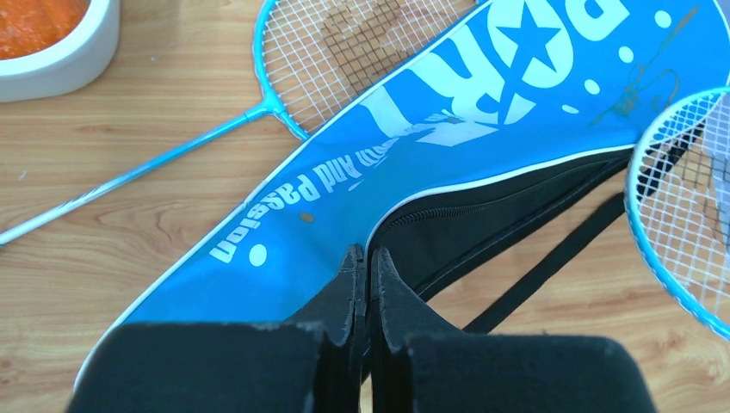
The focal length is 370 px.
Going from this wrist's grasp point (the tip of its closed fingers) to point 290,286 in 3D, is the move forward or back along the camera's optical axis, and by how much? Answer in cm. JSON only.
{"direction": "forward", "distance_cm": 2.4}

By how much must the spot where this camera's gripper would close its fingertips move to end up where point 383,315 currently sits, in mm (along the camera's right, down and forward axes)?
(4, 6, -67)

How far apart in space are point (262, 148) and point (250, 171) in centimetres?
2.2

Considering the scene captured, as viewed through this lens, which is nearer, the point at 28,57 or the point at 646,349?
the point at 28,57

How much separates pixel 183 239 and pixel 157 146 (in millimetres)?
76

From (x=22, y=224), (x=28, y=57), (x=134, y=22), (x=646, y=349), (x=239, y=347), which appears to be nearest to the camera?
(x=239, y=347)

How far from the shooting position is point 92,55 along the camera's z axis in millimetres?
241

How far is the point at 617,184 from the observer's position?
1.316 feet

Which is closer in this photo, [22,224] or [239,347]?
[239,347]

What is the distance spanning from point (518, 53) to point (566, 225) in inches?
6.98

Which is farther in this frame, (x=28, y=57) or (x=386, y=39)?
(x=386, y=39)

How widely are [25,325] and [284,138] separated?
8.85 inches

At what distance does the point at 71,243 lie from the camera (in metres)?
0.27

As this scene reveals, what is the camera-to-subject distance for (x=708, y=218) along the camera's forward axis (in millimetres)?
432

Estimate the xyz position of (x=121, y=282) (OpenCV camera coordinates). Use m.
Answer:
(-0.184, 0.053, 0.271)

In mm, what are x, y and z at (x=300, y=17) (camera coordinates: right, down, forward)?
(-63, -172, 330)

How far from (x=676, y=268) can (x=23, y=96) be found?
0.62 meters

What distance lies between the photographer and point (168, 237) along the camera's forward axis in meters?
0.28

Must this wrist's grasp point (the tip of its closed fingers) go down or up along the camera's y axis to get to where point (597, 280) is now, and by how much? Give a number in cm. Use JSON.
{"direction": "down", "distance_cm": 5.5}

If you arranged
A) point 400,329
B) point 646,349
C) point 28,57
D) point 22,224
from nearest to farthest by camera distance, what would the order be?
1. point 400,329
2. point 28,57
3. point 22,224
4. point 646,349

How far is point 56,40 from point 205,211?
137mm

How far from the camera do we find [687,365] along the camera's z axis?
0.40 m

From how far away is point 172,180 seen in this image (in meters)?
0.29

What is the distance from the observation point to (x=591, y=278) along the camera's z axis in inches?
14.89

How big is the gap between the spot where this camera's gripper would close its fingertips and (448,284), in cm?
20.1

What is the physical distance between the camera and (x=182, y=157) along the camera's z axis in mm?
292

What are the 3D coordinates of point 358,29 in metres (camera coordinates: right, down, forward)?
(-0.012, -0.166, 0.341)
